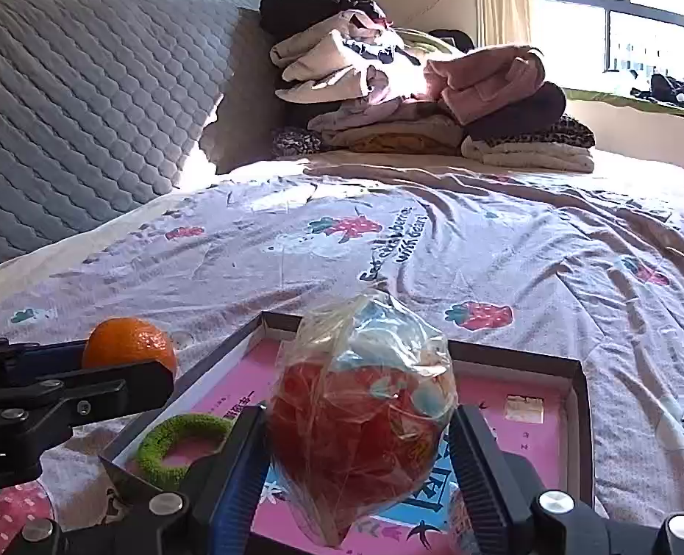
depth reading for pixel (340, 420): 0.096 m.
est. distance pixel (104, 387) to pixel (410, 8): 2.865 m.
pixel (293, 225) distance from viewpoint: 0.710 m.
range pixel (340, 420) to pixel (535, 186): 0.884 m.
